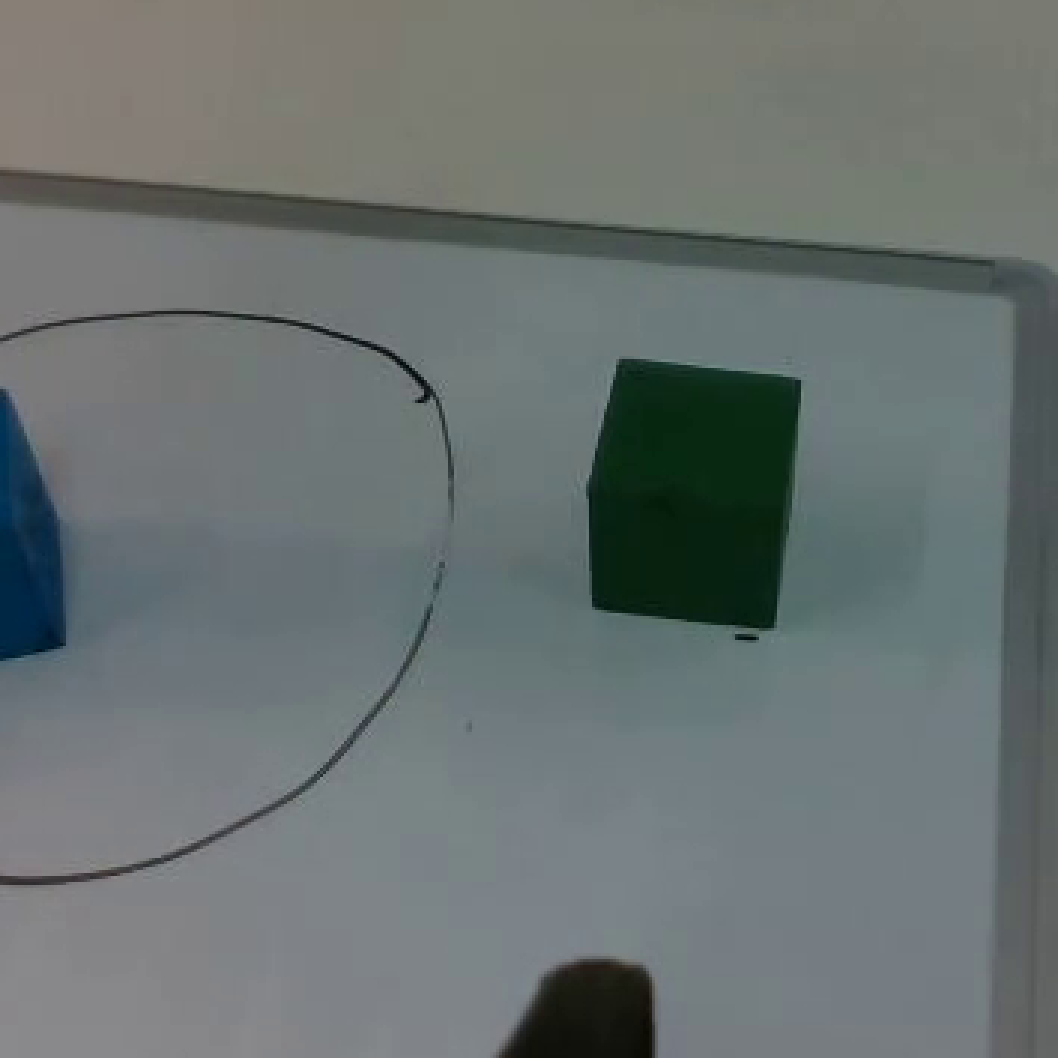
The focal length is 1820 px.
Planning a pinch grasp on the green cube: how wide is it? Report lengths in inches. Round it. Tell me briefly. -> About 2 inches, judging by the image.
